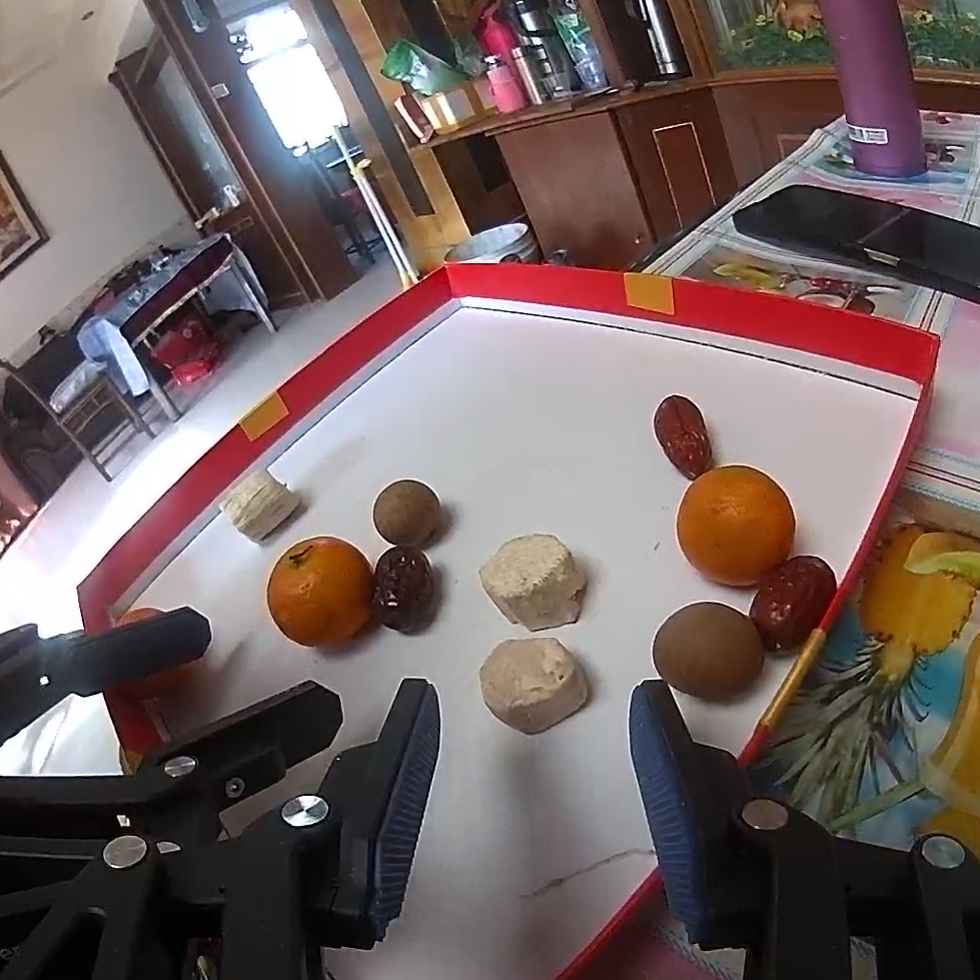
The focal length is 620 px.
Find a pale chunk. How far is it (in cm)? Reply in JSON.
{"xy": [534, 684], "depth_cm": 14.7}
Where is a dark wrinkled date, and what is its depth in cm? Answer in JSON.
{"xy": [406, 585], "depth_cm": 17.9}
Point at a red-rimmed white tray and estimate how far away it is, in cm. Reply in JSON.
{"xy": [501, 385], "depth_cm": 26.5}
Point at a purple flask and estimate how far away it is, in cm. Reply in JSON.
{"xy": [890, 146], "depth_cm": 32.9}
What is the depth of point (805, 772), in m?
0.12
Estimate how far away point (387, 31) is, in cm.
144.1
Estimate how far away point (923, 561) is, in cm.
14.9
